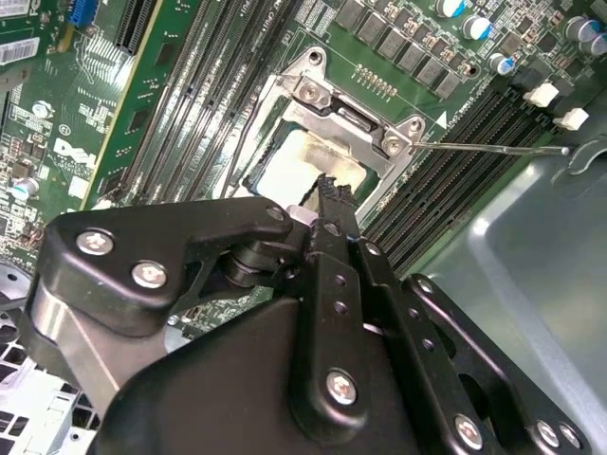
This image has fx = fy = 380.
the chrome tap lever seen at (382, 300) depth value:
Not found.
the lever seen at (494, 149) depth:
179 millimetres.
